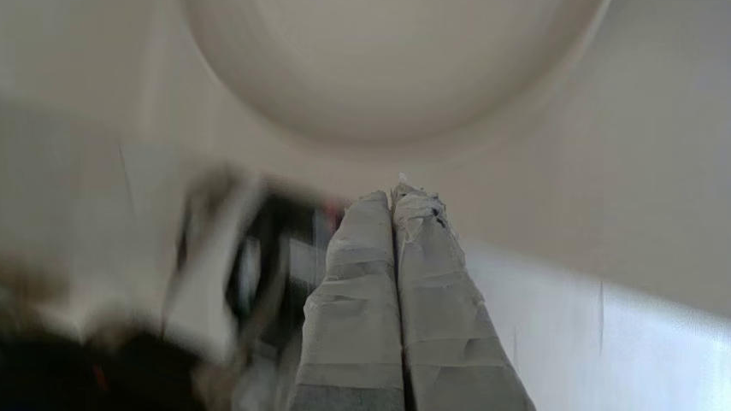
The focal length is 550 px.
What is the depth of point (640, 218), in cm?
24.4
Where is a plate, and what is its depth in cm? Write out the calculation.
Pixel: (387, 28)
Opposite edges: (194, 36), (585, 36)
Size in the image = 585 - 194 = 391 px
Real size ≈ 18.5 cm
Distance = focal length × real size / size in the image = 550 × 18.5 / 391 = 26.0 cm
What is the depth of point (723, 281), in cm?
24.2
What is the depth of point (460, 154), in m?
0.26
